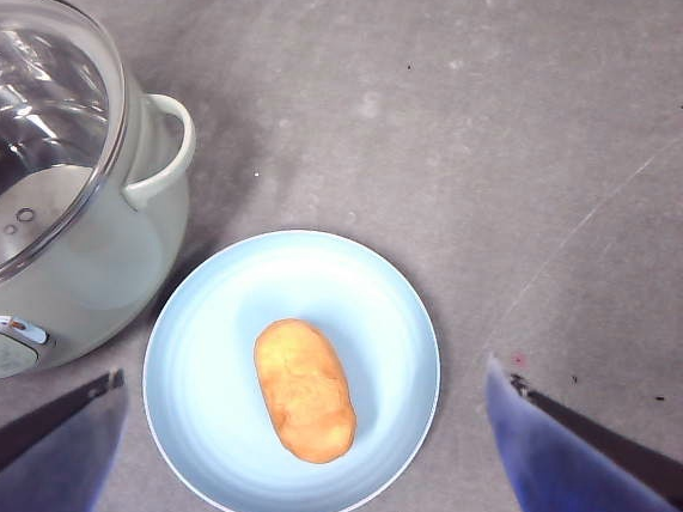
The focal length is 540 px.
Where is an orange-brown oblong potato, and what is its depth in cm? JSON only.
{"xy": [303, 390], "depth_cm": 32.1}
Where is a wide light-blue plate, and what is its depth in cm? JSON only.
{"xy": [206, 413], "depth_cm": 37.2}
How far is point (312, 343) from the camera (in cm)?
33.4
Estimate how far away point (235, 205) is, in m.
0.44
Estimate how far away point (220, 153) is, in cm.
46.5
